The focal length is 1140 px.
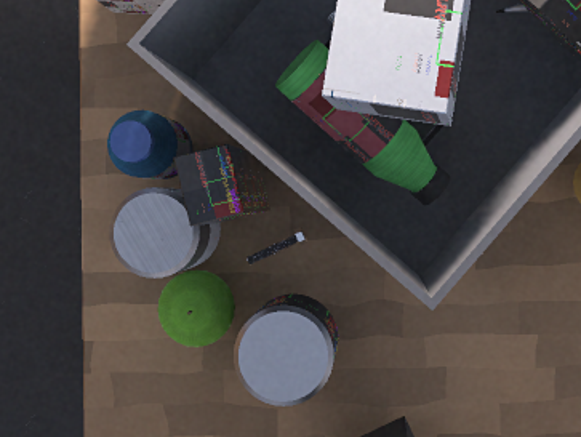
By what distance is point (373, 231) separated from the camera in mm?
946

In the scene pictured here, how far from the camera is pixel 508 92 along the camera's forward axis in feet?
3.07

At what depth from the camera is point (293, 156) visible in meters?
0.95

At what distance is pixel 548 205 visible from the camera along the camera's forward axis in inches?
36.91

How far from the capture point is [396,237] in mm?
944

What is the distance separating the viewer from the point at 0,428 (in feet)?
5.80

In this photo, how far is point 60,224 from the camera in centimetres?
175.7

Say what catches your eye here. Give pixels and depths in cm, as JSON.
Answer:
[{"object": "bottle", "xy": [148, 144], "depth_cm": 83.7}, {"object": "box", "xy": [221, 184], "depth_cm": 76.5}]
